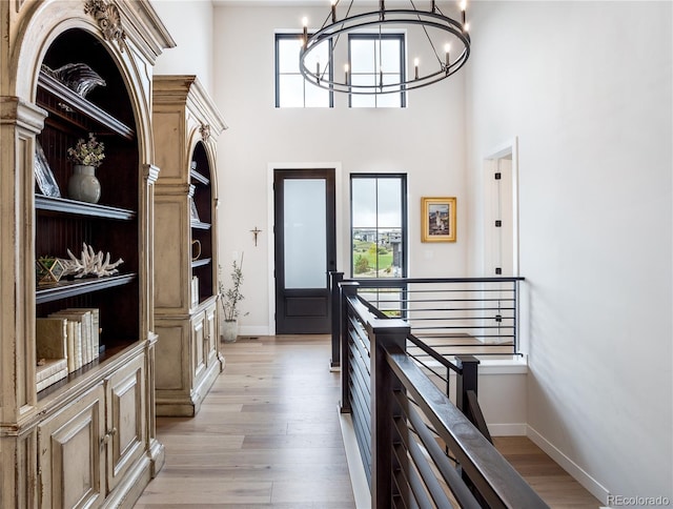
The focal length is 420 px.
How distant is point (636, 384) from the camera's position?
2666mm

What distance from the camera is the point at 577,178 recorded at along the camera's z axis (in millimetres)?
3281

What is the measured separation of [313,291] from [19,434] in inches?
185

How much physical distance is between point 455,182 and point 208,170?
11.3ft

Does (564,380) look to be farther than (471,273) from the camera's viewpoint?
No

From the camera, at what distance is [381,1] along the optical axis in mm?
2535

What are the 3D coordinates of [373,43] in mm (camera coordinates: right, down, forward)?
(543, -3065, 6086)

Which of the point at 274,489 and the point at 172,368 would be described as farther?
the point at 172,368

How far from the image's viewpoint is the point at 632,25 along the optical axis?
2.70m

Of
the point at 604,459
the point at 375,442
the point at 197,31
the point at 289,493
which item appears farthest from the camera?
the point at 197,31

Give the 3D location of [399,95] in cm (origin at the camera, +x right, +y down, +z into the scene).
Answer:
(90, -229, 602)

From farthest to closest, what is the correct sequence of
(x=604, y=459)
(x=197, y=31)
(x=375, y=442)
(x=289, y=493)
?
(x=197, y=31)
(x=604, y=459)
(x=289, y=493)
(x=375, y=442)

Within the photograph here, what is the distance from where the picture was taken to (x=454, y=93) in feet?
19.3

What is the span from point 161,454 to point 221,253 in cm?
367

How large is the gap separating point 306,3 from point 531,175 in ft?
13.1

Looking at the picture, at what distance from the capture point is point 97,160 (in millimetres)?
2141

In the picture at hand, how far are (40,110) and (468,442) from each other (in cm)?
159

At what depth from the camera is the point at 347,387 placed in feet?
10.1

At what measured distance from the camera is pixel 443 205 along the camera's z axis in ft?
19.5

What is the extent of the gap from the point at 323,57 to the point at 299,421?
16.4 feet

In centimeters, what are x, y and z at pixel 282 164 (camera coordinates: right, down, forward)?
(-76, -126, 585)

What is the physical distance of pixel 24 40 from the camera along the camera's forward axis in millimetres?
1306

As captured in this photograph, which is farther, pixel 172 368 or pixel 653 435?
pixel 172 368
